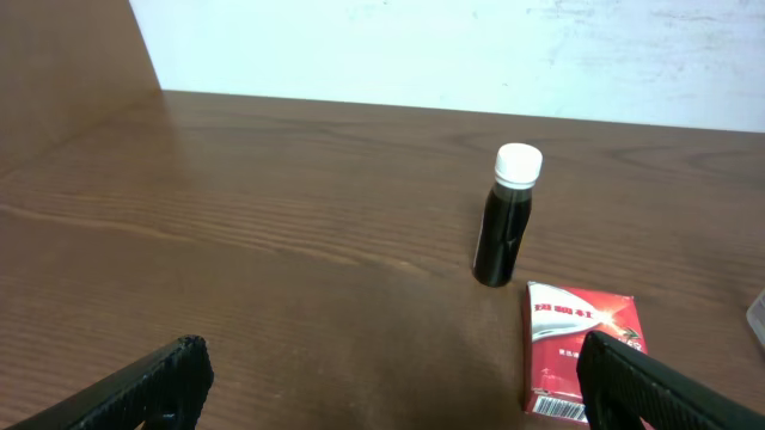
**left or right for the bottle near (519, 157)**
right

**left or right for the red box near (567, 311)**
right

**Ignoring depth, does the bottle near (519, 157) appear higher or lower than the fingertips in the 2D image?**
higher

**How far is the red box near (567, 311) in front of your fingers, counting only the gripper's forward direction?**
133 millimetres

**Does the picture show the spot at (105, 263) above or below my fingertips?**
above

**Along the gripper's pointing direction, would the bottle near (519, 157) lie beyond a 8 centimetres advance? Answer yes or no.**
yes

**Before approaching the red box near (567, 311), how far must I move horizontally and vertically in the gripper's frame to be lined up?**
121 millimetres right and 98 millimetres down

